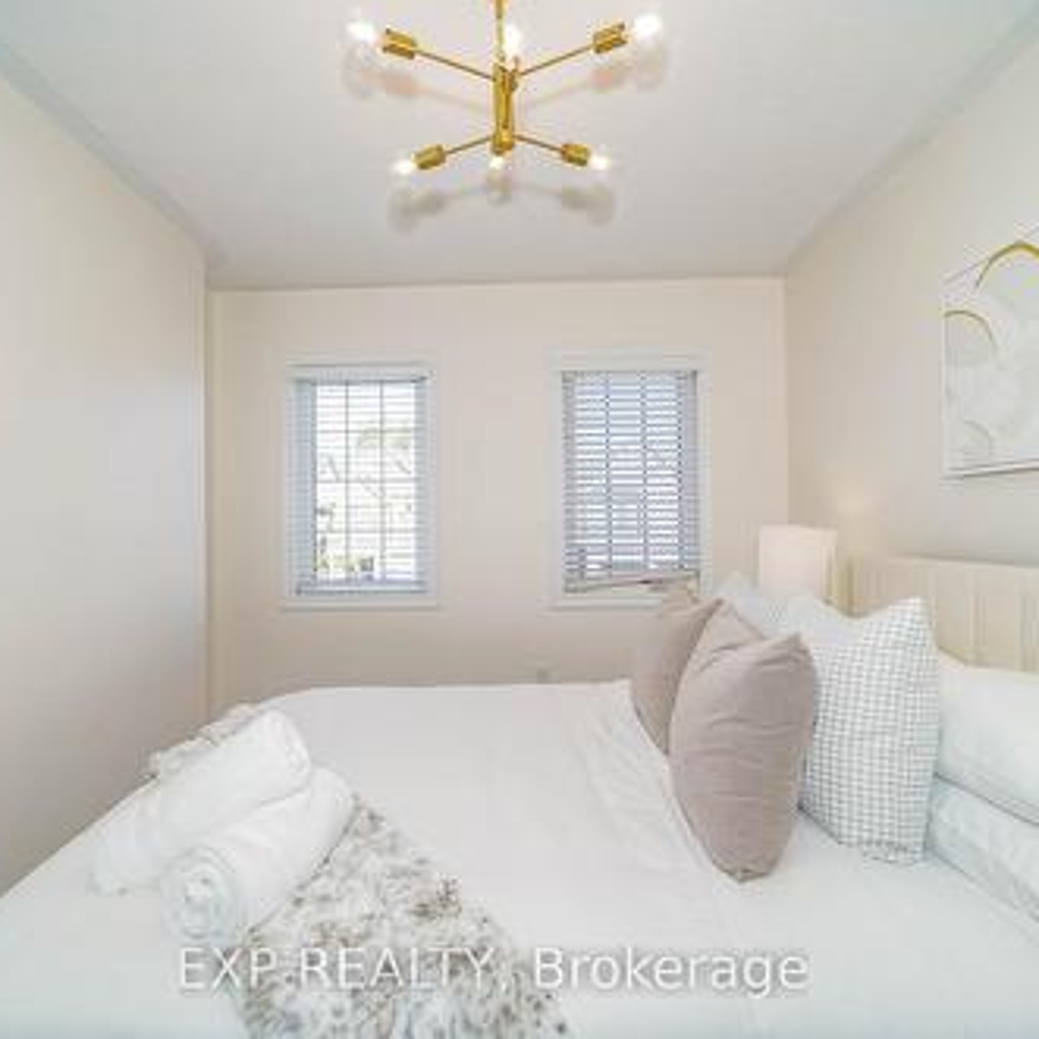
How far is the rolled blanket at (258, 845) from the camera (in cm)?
96.0
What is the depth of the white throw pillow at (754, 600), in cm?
190.7
